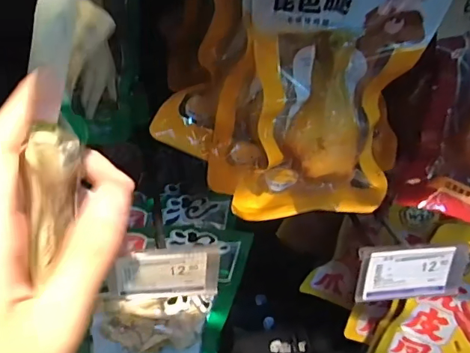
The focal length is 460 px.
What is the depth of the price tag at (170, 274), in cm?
33.9
